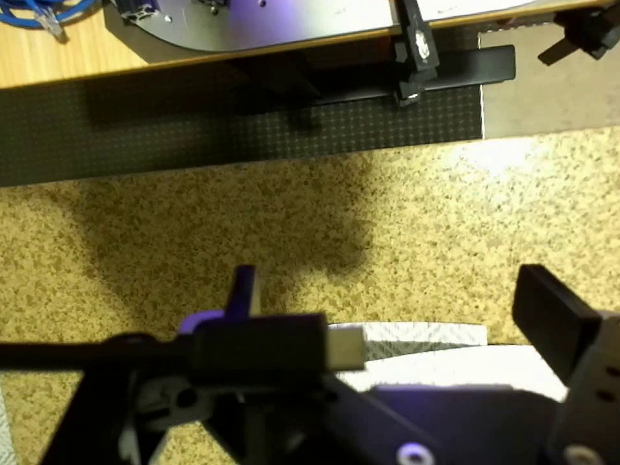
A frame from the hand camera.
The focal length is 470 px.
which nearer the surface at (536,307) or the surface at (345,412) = the surface at (345,412)
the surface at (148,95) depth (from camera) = 132.8 centimetres
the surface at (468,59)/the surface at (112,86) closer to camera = the surface at (468,59)
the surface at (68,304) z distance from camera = 46.7 centimetres
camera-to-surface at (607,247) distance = 39.2 centimetres
